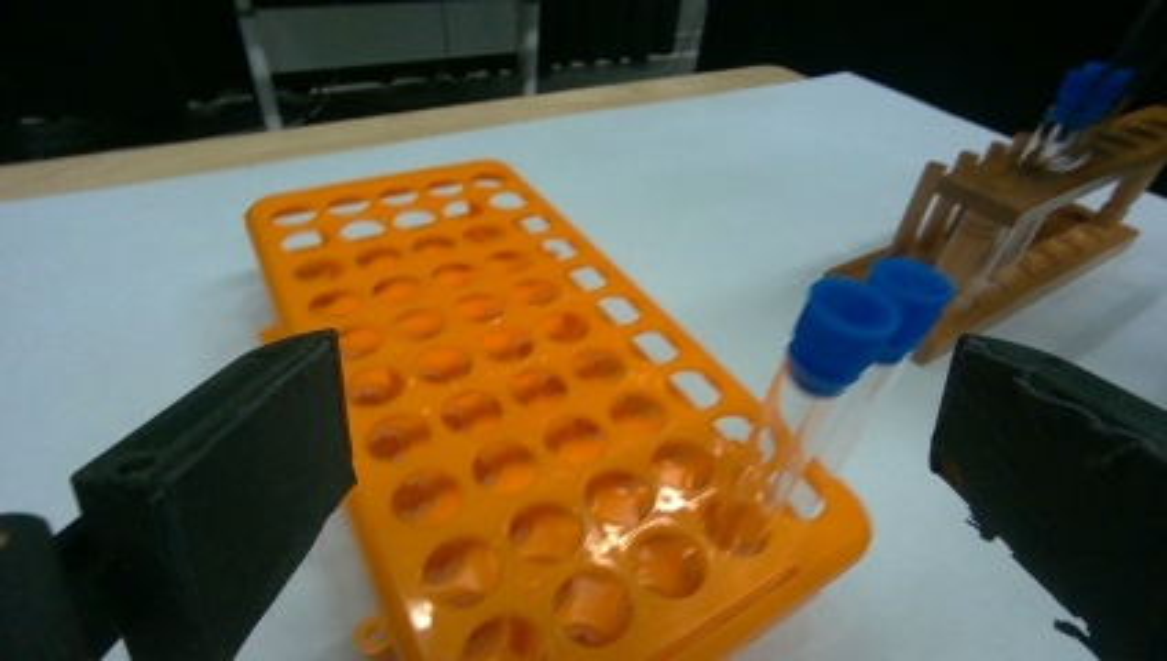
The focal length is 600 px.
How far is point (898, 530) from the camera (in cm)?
21.8
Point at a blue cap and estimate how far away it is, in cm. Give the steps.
Position in the image: (849, 320)
Opposite edges: (802, 384), (866, 288)
Span in pixels = sqrt((866 - 802)^2 + (384 - 288)^2) = 115 px
Actual span ≈ 2.2 cm
Distance from the camera = focal length * actual span / span in pixels = 600 * 2.2 / 115 = 11.5 cm
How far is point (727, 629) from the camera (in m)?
0.14
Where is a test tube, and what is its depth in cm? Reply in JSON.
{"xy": [917, 287], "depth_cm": 12.3}
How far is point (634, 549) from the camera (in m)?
0.15
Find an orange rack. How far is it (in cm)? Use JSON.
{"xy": [549, 417], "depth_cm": 18.0}
